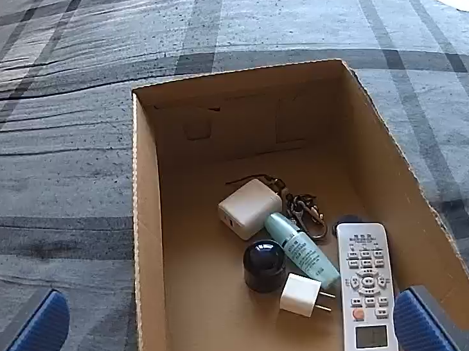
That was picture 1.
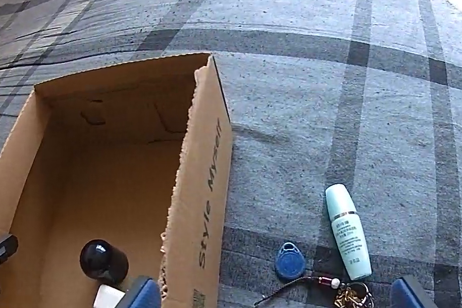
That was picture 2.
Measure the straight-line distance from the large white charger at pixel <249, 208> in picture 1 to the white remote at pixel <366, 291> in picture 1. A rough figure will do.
roughly 5 in

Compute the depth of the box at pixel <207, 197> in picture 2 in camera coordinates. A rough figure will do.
The camera is 9 in from the box at pixel <207, 197> in picture 2.

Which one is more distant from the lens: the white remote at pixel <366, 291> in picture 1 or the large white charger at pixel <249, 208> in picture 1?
The large white charger, I'd say.

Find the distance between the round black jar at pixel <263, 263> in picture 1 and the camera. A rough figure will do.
That's 13 in.

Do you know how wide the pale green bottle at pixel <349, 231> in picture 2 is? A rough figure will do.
It measures about 1 in.

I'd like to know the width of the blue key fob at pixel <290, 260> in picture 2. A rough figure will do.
About 1 in, judging by the image.

